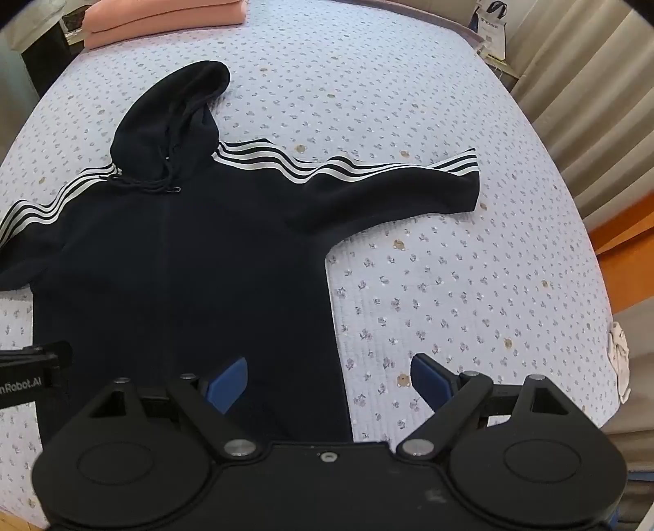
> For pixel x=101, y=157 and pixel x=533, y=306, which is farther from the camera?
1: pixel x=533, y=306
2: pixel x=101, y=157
1
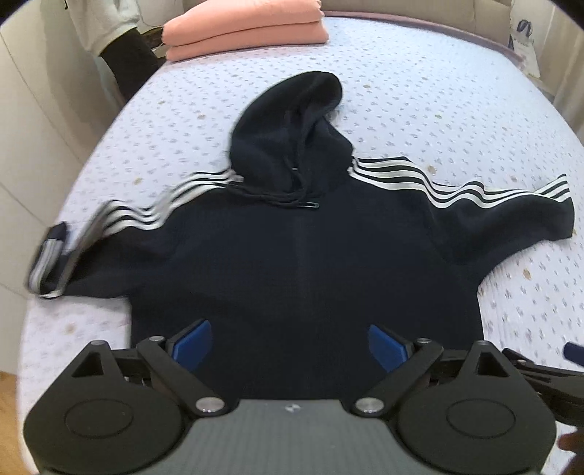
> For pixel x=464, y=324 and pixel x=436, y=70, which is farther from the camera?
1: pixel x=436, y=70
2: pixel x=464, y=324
1
